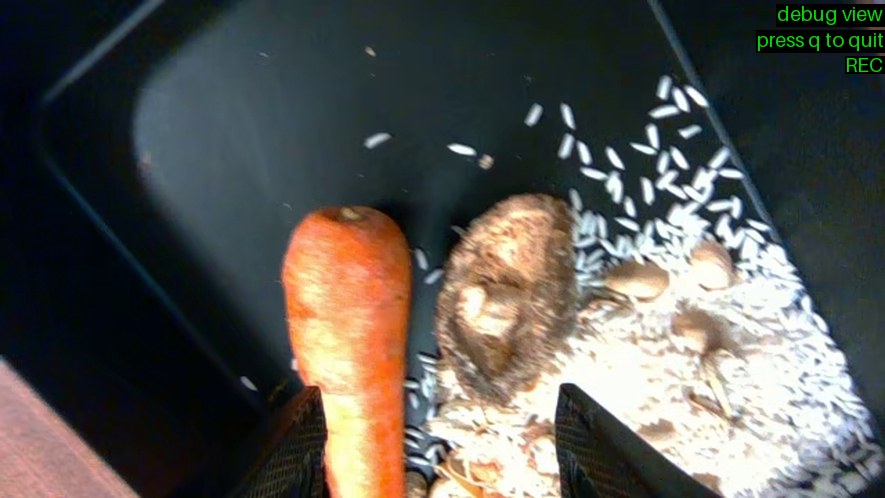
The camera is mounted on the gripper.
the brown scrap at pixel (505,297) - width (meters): 0.036
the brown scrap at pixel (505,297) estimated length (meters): 0.056
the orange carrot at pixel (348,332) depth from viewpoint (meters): 0.107
